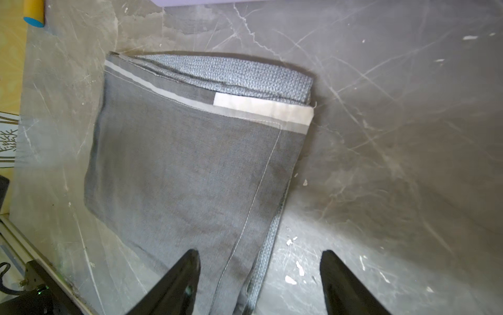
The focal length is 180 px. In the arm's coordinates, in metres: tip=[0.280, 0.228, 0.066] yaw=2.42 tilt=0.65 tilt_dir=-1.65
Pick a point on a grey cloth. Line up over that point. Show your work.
Grey cloth: pixel (191, 168)
Spot straight below the gripper: (285, 225)
Error right in the picture ≈ -0.091 m
Error up in the picture ≈ 0.043 m
Picture right, in the arm's axes = (cos(yaw), sin(yaw)) = (cos(2.42), sin(2.42)) = (-0.751, 0.661)
Picture up, in the arm's axes = (-sin(yaw), cos(yaw)) = (-0.661, -0.751)
Move = error right × picture right + error up × picture up = -0.091 × (-0.751, 0.661) + 0.043 × (-0.661, -0.751) = (0.040, -0.092) m
New position = tip + move = (0.280, 0.228) + (0.040, -0.092) = (0.320, 0.136) m
Length of the move = √(0.040² + (-0.092)²) = 0.100 m
Lined up to begin with (within 0.02 m)? 0.100 ≥ 0.02, so no
